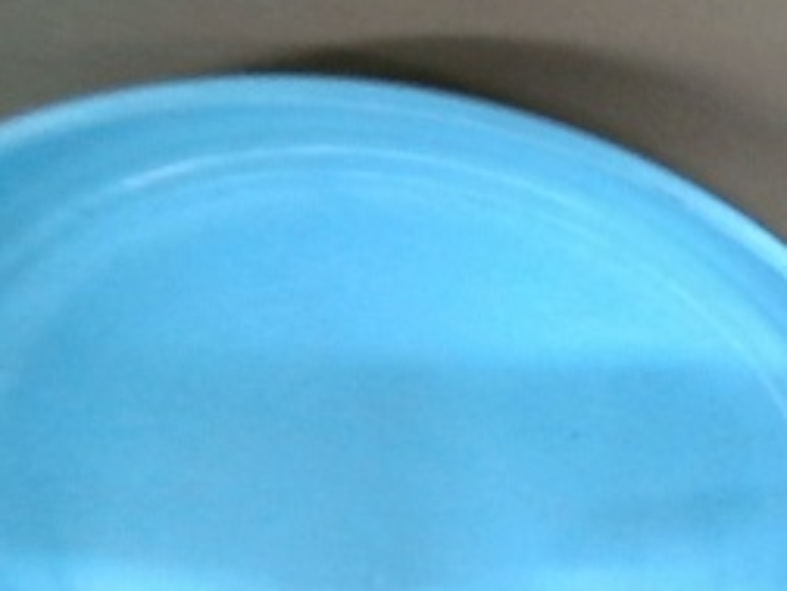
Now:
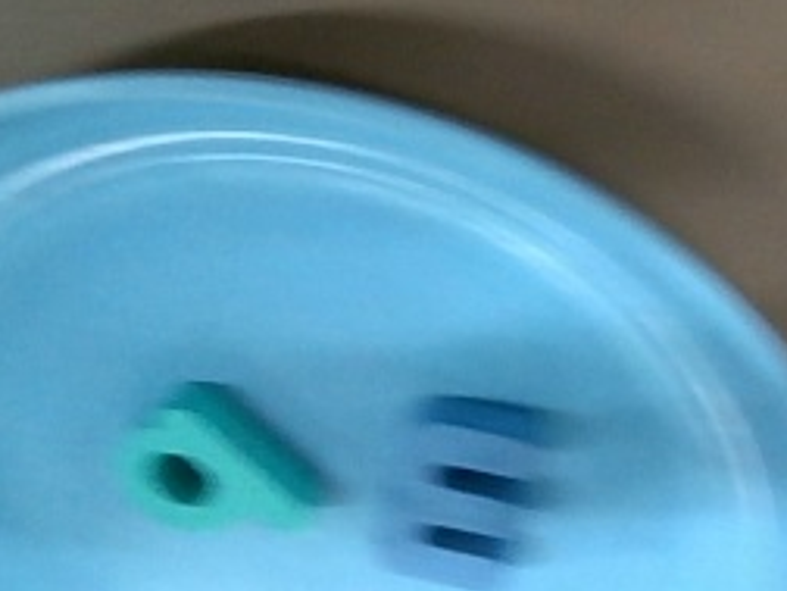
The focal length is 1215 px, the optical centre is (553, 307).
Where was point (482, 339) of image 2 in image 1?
[575, 380]
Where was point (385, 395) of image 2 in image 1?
[467, 432]
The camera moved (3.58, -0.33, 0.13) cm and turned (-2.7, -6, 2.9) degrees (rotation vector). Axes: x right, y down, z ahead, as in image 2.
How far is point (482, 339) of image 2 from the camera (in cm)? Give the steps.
In image 1: (575, 380)
Lens distortion: small
Corrected for the turn = (575, 380) rotated by (2.7, 6, -2.9) degrees = (705, 319)
Parallax in x = 705 - 482 = 223 px
Pixels from centre = 705 - 553 = 152 px
Depth = (focal length * move right - pixels from centre * move ahead) / parallax = (1215 * 3.58 - 152 * 0.13) / 223 = (4349.7 - 19.76) / 223 = 4329.94 / 223 = 19.4 cm
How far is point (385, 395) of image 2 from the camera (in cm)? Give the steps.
In image 1: (467, 432)
Lens distortion: small
Corrected for the turn = (467, 432) rotated by (2.7, 6, -2.9) degrees = (599, 375)
Parallax in x = 599 - 385 = 214 px
Pixels from centre = 599 - 553 = 46 px
Depth = (focal length * move right - pixels from centre * move ahead) / parallax = (1215 * 3.58 - 46 * 0.13) / 214 = (4349.7 - 5.98) / 214 = 4343.72 / 214 = 20.3 cm
